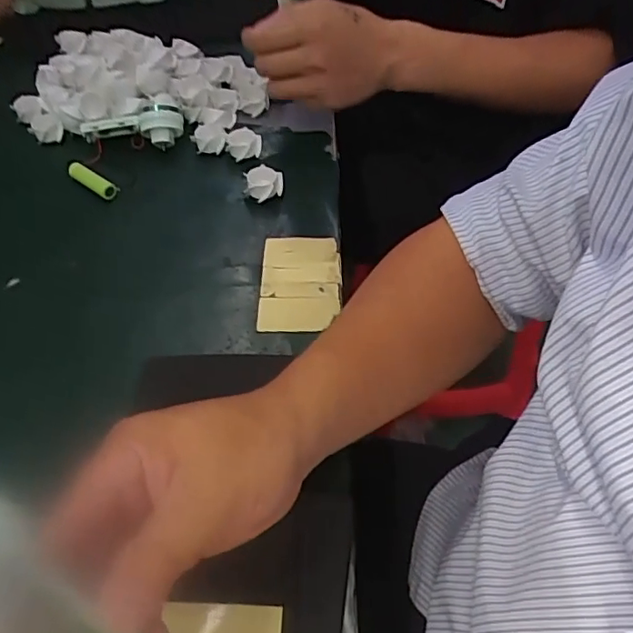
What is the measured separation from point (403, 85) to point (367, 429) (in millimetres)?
346

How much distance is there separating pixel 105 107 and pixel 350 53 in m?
0.226

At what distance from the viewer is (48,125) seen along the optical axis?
53.1 cm

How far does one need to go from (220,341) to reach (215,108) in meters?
0.255

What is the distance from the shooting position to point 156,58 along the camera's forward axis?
527 millimetres

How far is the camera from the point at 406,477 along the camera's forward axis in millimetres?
473

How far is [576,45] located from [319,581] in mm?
525

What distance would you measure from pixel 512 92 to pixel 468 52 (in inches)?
3.01

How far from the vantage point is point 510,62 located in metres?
0.539

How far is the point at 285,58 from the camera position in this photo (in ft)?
1.551

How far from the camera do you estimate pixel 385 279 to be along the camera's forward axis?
1.180 feet

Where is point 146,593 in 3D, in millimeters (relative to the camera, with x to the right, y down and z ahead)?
(-60, 98, 201)

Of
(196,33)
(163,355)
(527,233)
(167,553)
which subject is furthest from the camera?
(196,33)

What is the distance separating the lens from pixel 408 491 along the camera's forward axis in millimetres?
472

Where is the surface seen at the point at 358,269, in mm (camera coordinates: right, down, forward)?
(67, -74, 900)

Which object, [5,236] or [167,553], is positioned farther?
[5,236]

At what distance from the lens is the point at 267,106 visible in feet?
1.800

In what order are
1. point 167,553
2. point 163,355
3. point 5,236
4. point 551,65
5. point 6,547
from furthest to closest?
point 551,65
point 5,236
point 163,355
point 167,553
point 6,547

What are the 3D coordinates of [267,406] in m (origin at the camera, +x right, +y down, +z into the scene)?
(-0.022, 0.042, 0.260)

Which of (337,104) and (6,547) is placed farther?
(337,104)

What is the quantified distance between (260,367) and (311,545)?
0.115 meters

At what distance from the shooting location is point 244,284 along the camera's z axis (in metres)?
0.425

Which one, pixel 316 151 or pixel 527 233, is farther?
pixel 316 151
